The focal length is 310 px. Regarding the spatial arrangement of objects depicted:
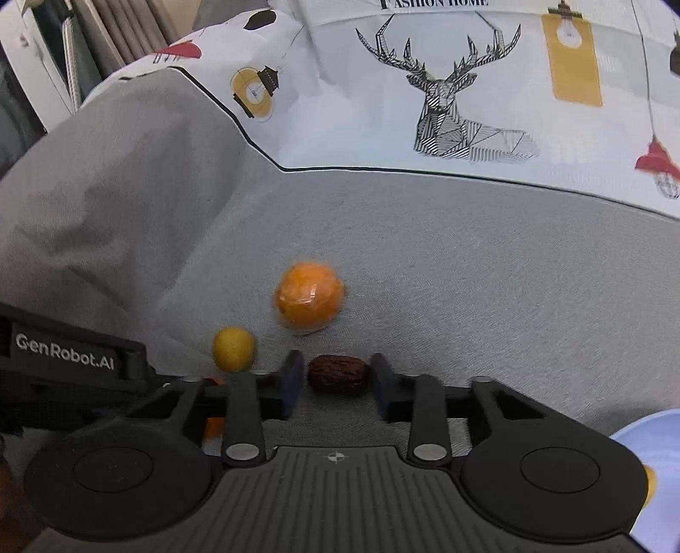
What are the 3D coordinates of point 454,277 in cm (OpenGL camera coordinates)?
(7.4, 0.4, -19.1)

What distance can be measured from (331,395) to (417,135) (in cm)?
26.1

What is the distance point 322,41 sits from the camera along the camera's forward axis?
31.8cm

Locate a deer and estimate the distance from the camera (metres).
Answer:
(446, 89), 0.284 metres

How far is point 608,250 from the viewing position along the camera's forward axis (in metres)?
0.165

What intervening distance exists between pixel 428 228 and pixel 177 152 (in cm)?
21.8

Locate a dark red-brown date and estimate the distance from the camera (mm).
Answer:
(338, 374), 158 mm

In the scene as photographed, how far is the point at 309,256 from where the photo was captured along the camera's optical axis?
9.23 inches

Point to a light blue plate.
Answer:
[650,443]

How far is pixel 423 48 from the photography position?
28.1cm

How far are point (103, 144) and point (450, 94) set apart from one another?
0.334 metres

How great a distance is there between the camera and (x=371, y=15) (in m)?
0.277

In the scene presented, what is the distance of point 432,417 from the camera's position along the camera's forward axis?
0.234ft

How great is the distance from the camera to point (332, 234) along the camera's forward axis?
0.242m

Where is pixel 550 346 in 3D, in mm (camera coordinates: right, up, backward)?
(119, -35, -146)

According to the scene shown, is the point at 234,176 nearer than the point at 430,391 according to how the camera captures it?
No

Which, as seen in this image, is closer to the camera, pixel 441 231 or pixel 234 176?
pixel 441 231

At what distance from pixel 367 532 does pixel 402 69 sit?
0.398 metres

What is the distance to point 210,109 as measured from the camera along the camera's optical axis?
25.0 centimetres

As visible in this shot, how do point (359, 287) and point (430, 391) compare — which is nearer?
point (430, 391)

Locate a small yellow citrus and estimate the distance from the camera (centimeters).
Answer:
(234, 348), 17.7 centimeters
